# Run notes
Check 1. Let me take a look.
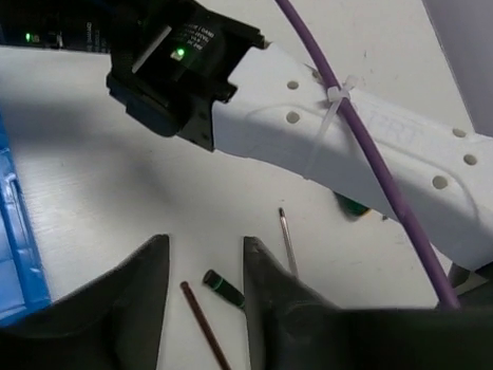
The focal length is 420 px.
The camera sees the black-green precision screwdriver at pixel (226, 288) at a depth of 16.9 inches.
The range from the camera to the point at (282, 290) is 3.9 inches.
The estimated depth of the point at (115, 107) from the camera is 17.0 inches.
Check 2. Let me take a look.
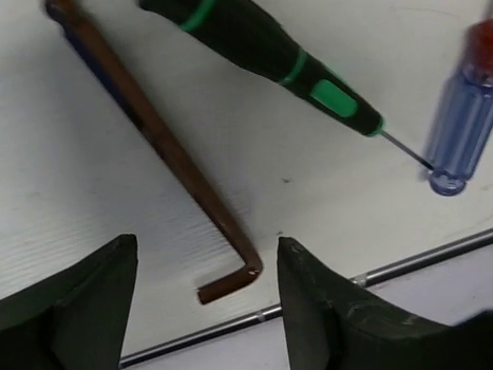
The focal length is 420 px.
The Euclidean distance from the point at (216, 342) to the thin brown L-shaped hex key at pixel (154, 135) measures 6.7 inches.
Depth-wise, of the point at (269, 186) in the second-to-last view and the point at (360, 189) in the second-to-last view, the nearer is the point at (360, 189) in the second-to-last view.
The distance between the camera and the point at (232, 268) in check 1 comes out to 17.7 inches.
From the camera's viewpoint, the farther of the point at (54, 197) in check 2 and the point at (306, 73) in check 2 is the point at (54, 197) in check 2.
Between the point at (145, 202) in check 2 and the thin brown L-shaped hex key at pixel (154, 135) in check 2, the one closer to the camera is the thin brown L-shaped hex key at pixel (154, 135) in check 2.
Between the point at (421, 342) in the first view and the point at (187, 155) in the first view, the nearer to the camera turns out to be the point at (421, 342) in the first view.
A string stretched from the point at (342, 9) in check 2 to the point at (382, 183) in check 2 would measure 3.5 inches.
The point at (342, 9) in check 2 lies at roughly 5.1 inches from the camera.
